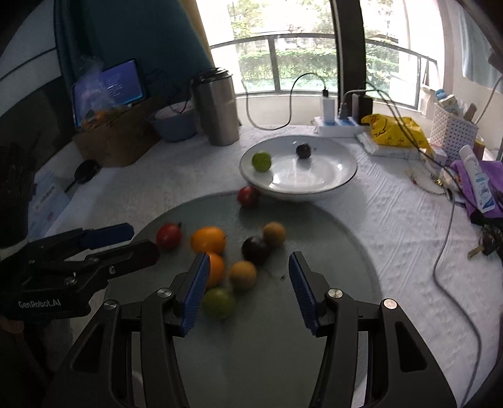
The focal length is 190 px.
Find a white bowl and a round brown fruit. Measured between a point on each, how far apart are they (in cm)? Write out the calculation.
White bowl: pixel (294, 179), depth ≈ 27.9 cm
Round brown fruit: pixel (273, 233), depth ≈ 19.2 cm
Difference in the image plane ≈ 7.9 cm
Depth difference = 27.9 - 19.2 = 8.7 cm
Distance = √(difference in the image plane² + depth difference²) = √(7.9² + 8.7²) = 11.8 cm
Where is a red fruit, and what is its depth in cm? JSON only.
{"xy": [168, 237], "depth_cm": 20.8}
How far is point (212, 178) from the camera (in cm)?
32.6
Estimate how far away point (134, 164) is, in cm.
42.6
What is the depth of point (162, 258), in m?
0.213
